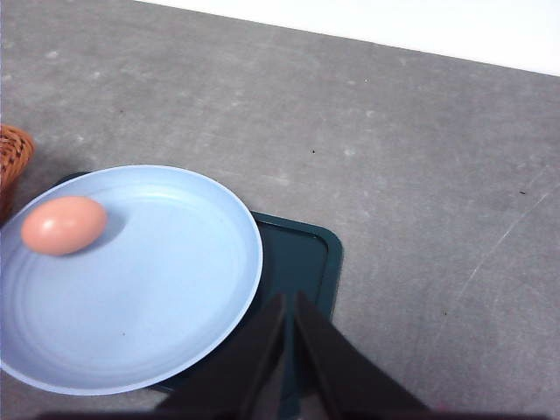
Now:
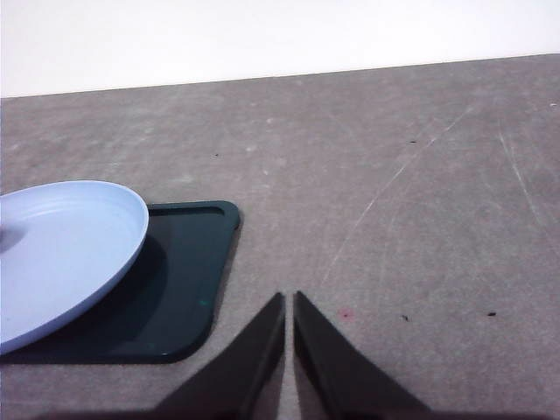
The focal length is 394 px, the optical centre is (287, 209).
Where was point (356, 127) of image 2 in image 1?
[463, 152]
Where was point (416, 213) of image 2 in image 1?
[519, 299]
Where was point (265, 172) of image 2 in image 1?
[365, 193]
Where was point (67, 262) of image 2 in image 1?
[174, 268]
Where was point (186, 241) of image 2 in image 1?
[289, 272]
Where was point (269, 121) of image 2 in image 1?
[368, 114]
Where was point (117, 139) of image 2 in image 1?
[207, 96]
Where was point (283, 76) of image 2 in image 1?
[384, 45]
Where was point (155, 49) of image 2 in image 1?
out of view
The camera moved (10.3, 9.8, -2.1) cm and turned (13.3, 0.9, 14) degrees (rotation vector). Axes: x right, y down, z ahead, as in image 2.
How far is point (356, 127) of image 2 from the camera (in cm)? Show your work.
Match in image 1: (463, 152)
Lens distortion: small
With the camera's turn undone = (463, 152) rotated by (-13.3, -0.9, -14) degrees = (445, 204)
Parallax in x = 445 - 356 = 89 px
Pixels from centre = 445 - 287 = 158 px
Depth = (focal length × move right - pixels from centre × move ahead) / parallax = (394 × 10.3 - 158 × (-2.1)) / 89 = (4058.2 - (-331.8)) / 89 = 4390 / 89 = 49.3 cm
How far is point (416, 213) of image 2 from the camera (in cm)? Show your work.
Match in image 1: (519, 299)
Lens distortion: small
With the camera's turn undone = (519, 299) rotated by (-13.3, -0.9, -14) degrees = (553, 336)
Parallax in x = 553 - 416 = 137 px
Pixels from centre = 553 - 287 = 266 px
Depth = (focal length × move right - pixels from centre × move ahead) / parallax = (394 × 10.3 - 266 × (-2.1)) / 137 = (4058.2 - (-558.6)) / 137 = 4616.8 / 137 = 33.7 cm
